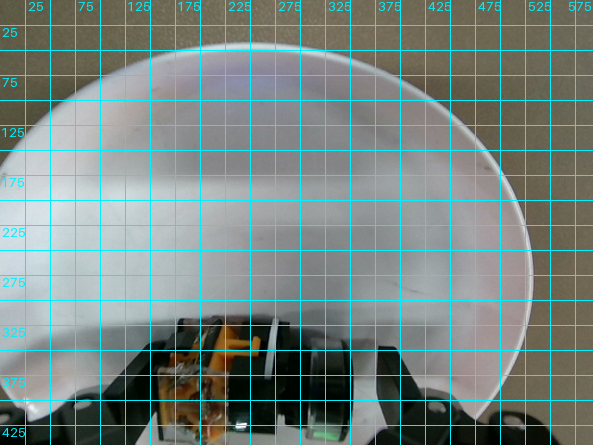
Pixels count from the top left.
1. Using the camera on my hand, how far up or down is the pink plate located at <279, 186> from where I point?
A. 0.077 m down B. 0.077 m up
B.
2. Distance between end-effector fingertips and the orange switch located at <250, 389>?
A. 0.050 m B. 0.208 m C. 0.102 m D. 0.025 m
A.
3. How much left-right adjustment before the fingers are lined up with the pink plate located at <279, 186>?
0.004 m to the right
